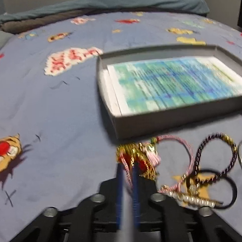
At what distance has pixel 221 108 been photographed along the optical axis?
173 millimetres

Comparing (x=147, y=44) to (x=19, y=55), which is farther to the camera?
(x=19, y=55)

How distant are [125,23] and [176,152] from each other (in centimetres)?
68.9

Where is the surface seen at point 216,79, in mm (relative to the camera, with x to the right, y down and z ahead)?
(184, -85, 254)

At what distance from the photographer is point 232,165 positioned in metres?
0.135

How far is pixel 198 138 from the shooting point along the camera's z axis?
0.165 meters

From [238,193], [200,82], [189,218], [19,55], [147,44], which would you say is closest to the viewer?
[189,218]

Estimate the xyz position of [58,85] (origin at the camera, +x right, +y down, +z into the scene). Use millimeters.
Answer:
(-117, -68, 270)

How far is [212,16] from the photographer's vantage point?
156.4cm

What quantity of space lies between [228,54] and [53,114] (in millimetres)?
384

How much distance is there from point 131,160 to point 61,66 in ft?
0.938

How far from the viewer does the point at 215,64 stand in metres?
0.296

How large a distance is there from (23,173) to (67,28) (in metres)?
0.733

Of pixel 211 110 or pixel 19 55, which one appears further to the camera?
pixel 19 55

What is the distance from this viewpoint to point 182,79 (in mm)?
256

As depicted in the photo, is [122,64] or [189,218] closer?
[189,218]

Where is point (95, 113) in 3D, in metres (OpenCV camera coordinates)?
(-0.035, -0.011, 0.211)

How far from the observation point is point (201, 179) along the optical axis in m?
0.133

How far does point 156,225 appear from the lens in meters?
0.059

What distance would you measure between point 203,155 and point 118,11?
1147 millimetres

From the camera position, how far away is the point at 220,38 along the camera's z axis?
48.4 centimetres

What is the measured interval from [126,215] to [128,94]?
0.169 metres

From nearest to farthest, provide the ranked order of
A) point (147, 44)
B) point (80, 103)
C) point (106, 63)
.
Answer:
point (80, 103)
point (106, 63)
point (147, 44)
